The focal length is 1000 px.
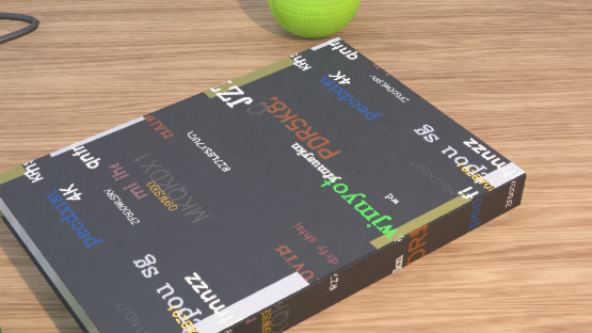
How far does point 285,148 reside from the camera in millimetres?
550

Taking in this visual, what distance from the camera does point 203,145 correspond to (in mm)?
551

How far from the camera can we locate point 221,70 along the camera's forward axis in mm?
647

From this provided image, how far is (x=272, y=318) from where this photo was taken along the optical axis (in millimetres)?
467

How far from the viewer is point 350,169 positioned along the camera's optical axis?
537 millimetres

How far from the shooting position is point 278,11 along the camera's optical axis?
65.3 centimetres

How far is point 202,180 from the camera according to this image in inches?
20.81

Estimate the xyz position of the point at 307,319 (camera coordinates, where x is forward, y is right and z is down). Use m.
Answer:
(0.485, 0.006, 0.074)

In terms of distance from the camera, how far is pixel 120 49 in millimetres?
665

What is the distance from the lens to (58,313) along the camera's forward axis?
1.593ft
